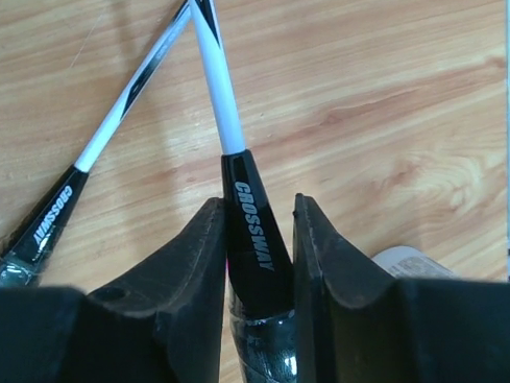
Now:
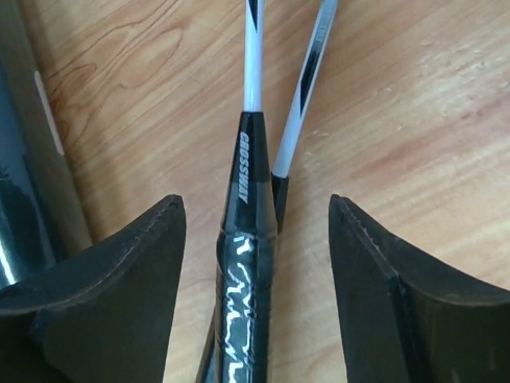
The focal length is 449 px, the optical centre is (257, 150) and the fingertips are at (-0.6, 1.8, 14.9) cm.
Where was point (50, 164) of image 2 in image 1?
out of view
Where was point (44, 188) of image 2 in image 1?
out of view
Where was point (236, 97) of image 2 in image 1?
[48, 80]
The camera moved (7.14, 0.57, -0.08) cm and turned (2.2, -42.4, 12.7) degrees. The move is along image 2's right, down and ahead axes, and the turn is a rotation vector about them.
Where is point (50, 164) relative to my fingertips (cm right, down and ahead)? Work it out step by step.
Match in image 1: out of view, so can't triangulate
Depth ≈ 21.7 cm
Right of the camera = (x - centre x) × depth / focal length = (50 - 257) × 21.7 / 449 = -10.0 cm
Down from the camera = (y - centre y) × depth / focal length = (164 - 150) × 21.7 / 449 = 0.7 cm
Offset = (right, down, depth) - fingertips = (-10.0, 0.7, 21.7) - (-0.6, 1.8, 14.9) = (-9.4, -1.1, 6.8) cm
If I closed now, would that point be between the fingertips? no
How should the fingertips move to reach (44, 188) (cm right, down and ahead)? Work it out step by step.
Match in image 1: out of view, so can't triangulate
Depth ≈ 21.0 cm
Right of the camera = (x - centre x) × depth / focal length = (44 - 257) × 21.0 / 449 = -10.0 cm
Down from the camera = (y - centre y) × depth / focal length = (188 - 150) × 21.0 / 449 = 1.8 cm
Offset = (right, down, depth) - fingertips = (-10.0, 1.8, 21.0) - (-0.6, 1.8, 14.9) = (-9.4, 0.0, 6.1) cm
If I closed now, would that point be between the fingertips? no
